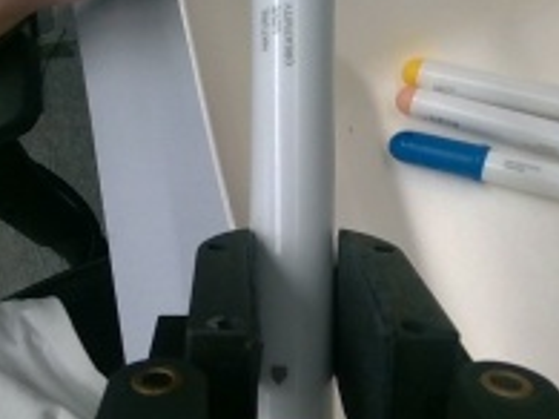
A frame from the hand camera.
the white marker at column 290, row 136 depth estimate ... 11 centimeters.
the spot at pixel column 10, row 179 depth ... 52 centimeters.
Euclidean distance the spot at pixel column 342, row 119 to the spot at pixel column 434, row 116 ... 5 centimeters.
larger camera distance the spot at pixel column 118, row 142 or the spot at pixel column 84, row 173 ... The spot at pixel column 84, row 173.
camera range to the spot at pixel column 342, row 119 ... 33 centimeters.
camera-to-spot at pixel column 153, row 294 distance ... 35 centimeters.
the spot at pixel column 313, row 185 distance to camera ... 11 centimeters.
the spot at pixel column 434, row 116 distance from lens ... 31 centimeters.
